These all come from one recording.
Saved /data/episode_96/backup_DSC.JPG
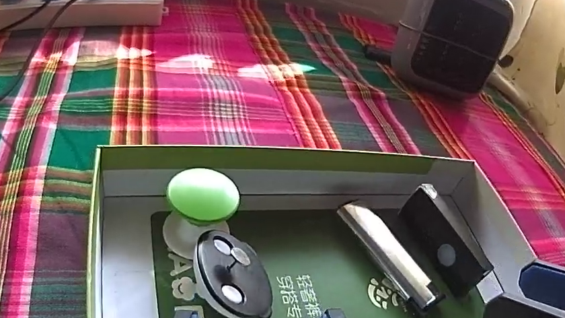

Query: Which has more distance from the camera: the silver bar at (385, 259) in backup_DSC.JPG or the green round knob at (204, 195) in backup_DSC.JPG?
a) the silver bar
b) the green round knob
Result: a) the silver bar
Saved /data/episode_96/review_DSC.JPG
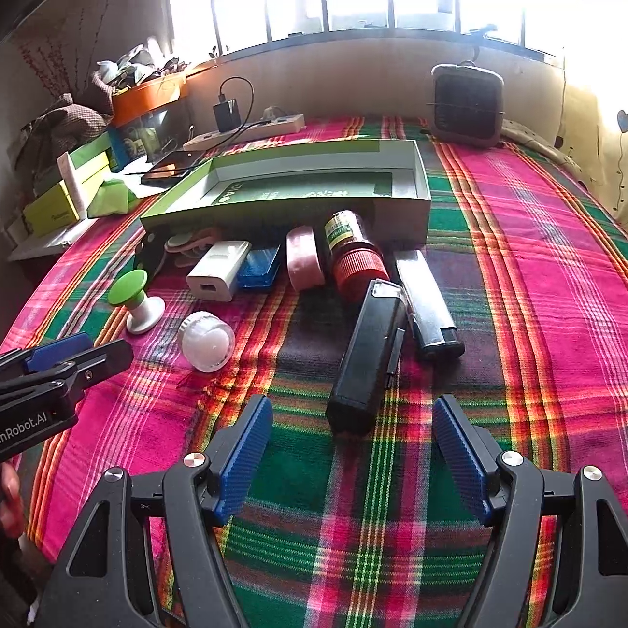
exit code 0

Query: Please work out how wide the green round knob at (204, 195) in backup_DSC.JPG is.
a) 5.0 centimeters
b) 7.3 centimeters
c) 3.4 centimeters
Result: c) 3.4 centimeters
